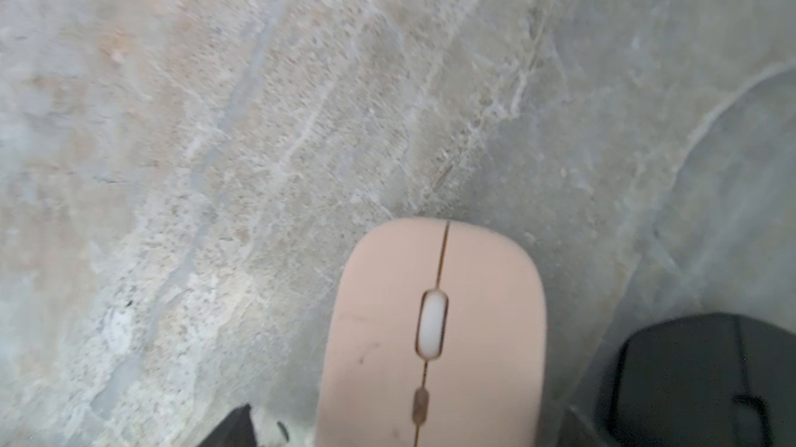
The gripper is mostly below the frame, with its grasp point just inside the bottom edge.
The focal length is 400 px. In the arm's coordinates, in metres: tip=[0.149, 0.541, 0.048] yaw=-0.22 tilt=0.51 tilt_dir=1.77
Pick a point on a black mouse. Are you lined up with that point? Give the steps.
Black mouse: pixel (734, 408)
Spot straight below the gripper: (420, 432)
Offset right in the image ≈ 0.067 m
Offset up in the image ≈ 0.010 m
Image right, in the arm's axes = (cos(yaw), sin(yaw)) = (cos(-0.22), sin(-0.22)) = (0.976, -0.218)
Image up, in the arm's axes = (-sin(yaw), cos(yaw)) = (0.218, 0.976)
Move = offset right × image right + offset up × image up = 0.067 × (0.976, -0.218) + 0.010 × (0.218, 0.976) = (0.068, -0.005) m
Goal = tip + move = (0.149, 0.541) + (0.068, -0.005) = (0.217, 0.536) m
Distance to move = √(0.068² + (-0.005)²) = 0.068 m
Lined up (within 0.02 m)? 0.068 ≥ 0.02, so no
